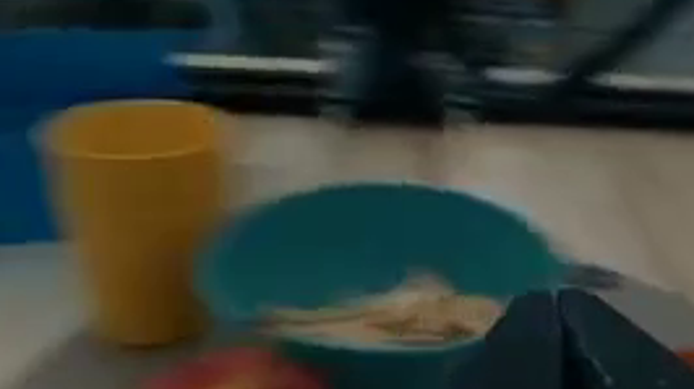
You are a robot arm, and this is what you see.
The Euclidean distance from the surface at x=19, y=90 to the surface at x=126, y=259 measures 37.7 cm.
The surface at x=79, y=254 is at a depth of 41.2 cm.
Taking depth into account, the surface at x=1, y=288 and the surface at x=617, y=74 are 54.1 cm apart.
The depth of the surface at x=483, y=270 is 40.5 cm.
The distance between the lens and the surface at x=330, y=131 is 71.3 cm.
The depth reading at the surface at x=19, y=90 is 72.5 cm.
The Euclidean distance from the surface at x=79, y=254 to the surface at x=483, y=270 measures 18.7 cm.
